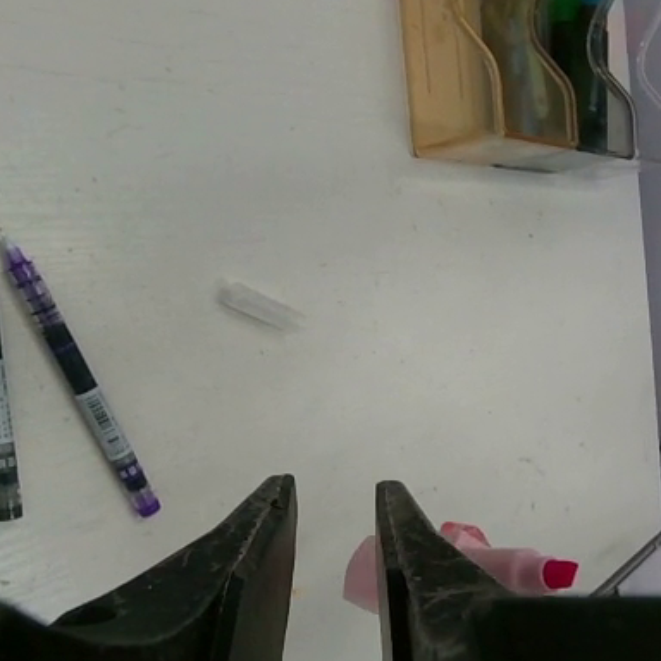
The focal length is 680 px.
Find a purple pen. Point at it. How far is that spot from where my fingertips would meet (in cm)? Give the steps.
Where the fingertips would meet: at (334, 493), depth ≈ 14.9 cm
Purple pen: at (98, 415), depth ≈ 26.2 cm
Ahead = object depth − fingertip depth = 26.2 − 14.9 = 11.3 cm
Right of the fingertips ≈ -9.6 cm
Down from the fingertips ≈ -1.7 cm
Straight-line distance = √(ahead² + right² + down²) = √(11.3² + (-9.6)² + (-1.7)²) = 14.9 cm
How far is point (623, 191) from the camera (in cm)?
58.9
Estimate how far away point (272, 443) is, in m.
0.33
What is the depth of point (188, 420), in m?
0.30
